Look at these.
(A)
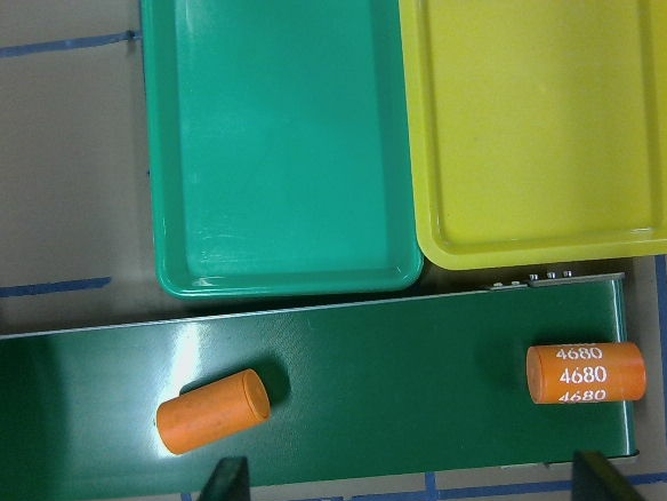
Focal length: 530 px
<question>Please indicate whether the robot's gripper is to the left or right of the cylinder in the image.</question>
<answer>left</answer>
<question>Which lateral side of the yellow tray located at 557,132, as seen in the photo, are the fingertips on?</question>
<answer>left</answer>
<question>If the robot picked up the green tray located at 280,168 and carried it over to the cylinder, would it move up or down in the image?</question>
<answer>down</answer>
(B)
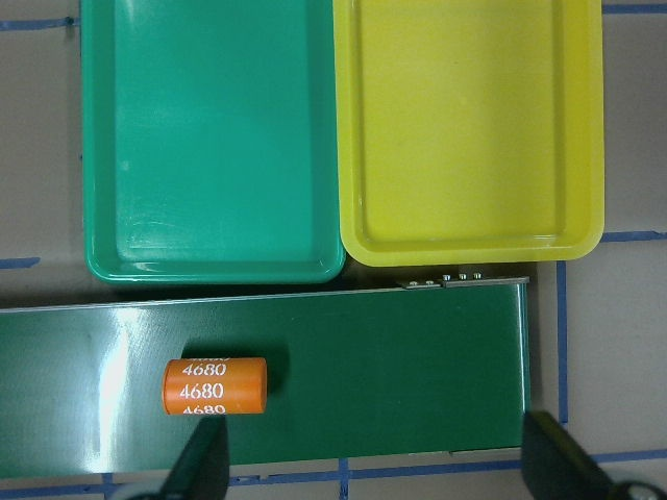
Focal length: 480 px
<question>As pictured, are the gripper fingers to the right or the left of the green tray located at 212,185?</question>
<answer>right</answer>
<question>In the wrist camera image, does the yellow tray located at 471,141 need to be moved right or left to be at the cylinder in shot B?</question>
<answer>left</answer>
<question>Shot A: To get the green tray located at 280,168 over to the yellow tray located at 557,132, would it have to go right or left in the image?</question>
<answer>right</answer>
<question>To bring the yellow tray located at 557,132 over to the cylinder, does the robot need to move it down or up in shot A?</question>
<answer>down</answer>
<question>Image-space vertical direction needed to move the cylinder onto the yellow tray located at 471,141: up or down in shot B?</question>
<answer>up</answer>
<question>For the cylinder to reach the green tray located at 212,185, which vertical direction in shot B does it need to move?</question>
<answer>up</answer>
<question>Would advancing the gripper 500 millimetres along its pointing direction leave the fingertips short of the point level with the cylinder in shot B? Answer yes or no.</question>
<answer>no</answer>
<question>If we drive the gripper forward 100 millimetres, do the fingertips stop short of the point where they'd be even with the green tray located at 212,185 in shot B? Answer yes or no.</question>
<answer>yes</answer>
